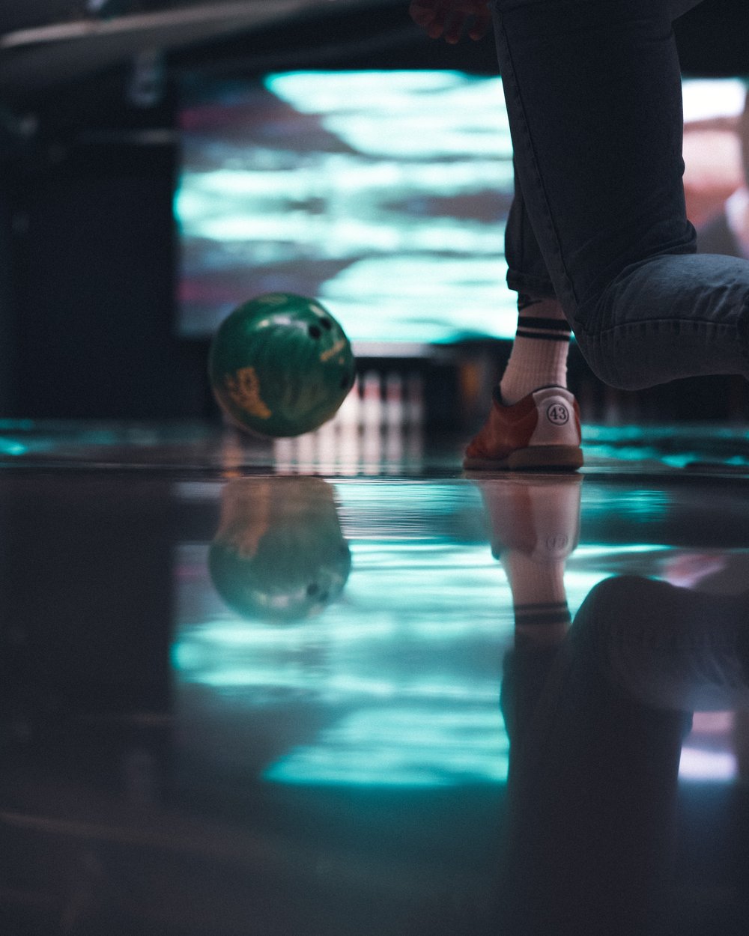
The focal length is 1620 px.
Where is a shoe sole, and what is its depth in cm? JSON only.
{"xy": [532, 460], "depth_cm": 221.6}
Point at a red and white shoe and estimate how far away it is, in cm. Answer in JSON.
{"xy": [529, 434], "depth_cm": 220.5}
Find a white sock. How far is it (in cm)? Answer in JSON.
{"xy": [536, 349], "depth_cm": 218.5}
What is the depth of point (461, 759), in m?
1.00
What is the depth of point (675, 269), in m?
1.60
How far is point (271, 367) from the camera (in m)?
2.92
